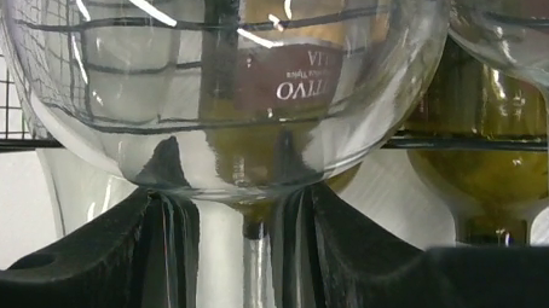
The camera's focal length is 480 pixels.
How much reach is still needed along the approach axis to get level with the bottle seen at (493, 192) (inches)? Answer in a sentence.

In the gripper's forward direction, the gap from the tips to the bottle seen at (493, 192) measures 0.4in.

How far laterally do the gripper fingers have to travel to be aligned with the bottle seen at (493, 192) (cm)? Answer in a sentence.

The horizontal offset in the image from the tool tip to the bottle seen at (493, 192) is 9.9cm right.

